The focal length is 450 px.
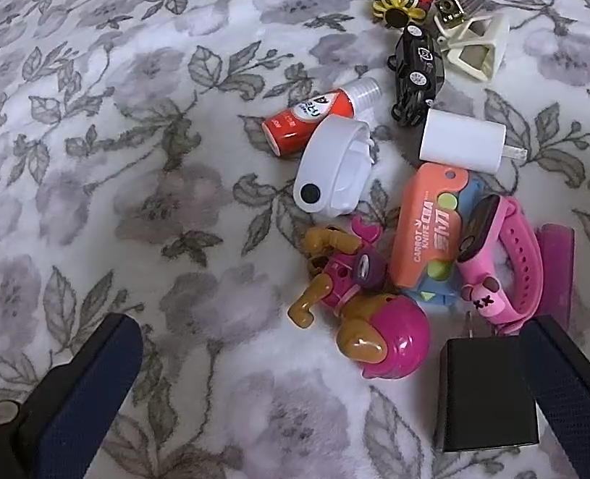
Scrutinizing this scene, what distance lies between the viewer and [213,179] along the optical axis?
0.861 feet

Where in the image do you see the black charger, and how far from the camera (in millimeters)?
(485, 399), 162 millimeters

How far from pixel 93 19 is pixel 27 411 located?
413 millimetres

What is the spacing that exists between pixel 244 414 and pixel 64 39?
14.83 inches

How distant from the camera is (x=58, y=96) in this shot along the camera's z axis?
0.32m

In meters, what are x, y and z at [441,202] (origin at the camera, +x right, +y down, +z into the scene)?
(0.072, -0.017, 0.211)

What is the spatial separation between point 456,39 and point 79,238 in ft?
0.88

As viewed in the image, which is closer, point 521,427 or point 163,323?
point 521,427

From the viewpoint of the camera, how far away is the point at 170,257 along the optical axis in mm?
246

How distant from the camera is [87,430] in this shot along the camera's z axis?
80 mm

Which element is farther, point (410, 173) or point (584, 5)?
point (584, 5)

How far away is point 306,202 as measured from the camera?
208 millimetres

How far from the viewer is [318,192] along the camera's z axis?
0.671 feet

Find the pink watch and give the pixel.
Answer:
[503, 258]

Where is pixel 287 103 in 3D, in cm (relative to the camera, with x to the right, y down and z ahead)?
(-0.5, -8.7, 27.7)

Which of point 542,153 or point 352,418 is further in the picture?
point 542,153

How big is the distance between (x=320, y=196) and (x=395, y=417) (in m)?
0.11

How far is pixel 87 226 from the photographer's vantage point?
0.866 ft

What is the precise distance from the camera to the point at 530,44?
264 mm
